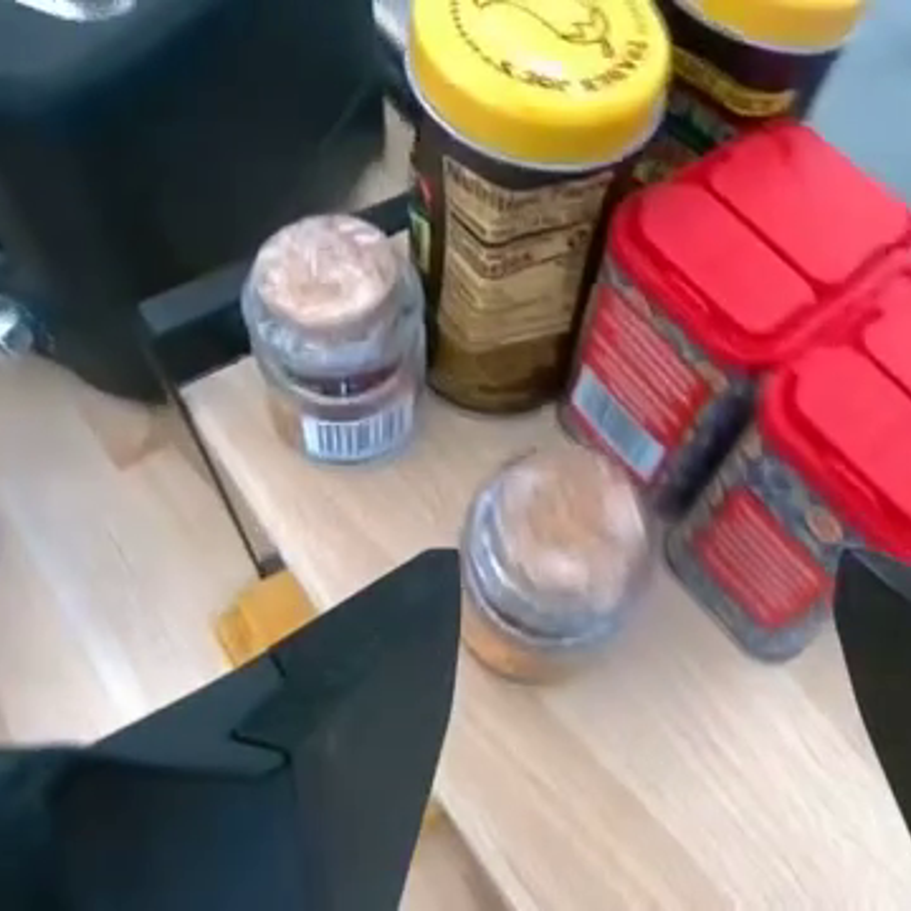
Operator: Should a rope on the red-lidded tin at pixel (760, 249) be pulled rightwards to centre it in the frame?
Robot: No.
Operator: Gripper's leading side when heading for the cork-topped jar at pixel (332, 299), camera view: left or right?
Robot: Left.
